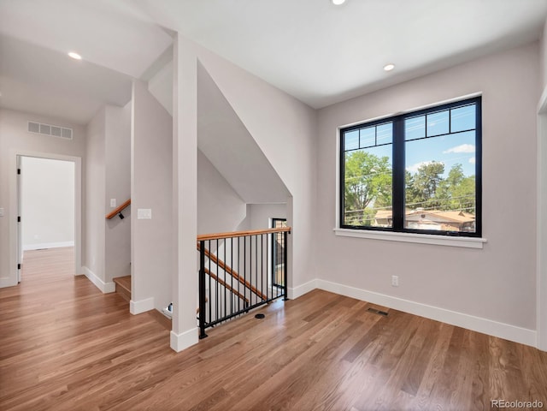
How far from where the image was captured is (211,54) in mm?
2428

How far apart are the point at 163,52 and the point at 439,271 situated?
370cm

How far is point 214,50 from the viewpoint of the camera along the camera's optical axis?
2.40 m

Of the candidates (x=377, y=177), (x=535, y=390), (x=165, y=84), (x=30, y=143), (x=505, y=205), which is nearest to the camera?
(x=535, y=390)

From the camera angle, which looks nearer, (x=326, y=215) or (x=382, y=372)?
(x=382, y=372)

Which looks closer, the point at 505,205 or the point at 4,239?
the point at 505,205

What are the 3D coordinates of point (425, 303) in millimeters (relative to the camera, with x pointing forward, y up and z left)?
(2805, -1116, -1729)

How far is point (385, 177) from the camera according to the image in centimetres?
319

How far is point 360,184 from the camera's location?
3.44m

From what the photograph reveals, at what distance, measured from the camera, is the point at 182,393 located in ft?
5.40

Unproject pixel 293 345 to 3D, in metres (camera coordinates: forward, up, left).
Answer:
(2.24, -1.27, -0.18)

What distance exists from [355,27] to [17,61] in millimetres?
3338

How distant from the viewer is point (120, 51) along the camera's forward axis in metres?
2.41

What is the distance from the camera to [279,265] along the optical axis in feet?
16.1

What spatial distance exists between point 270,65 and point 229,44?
503mm

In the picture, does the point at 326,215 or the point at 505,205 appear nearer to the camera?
the point at 505,205

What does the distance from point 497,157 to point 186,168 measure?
294 cm

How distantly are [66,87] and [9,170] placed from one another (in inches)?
73.7

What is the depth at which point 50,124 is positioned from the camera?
4164 millimetres

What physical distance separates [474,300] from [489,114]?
1.86 m

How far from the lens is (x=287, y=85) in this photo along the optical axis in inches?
121

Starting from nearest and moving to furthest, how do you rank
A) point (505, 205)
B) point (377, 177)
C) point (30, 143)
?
point (505, 205) < point (377, 177) < point (30, 143)

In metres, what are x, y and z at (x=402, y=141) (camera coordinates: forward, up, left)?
(3.04, 0.79, -1.60)
